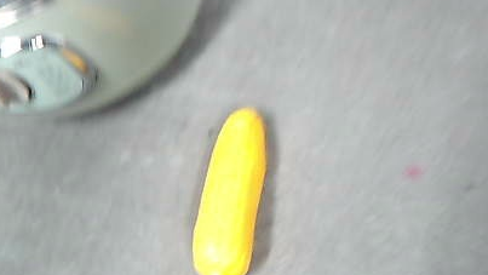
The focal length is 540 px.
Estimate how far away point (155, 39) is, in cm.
40.3
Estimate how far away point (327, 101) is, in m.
0.419
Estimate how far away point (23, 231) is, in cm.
44.9
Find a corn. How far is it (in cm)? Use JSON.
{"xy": [224, 229], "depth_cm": 36.6}
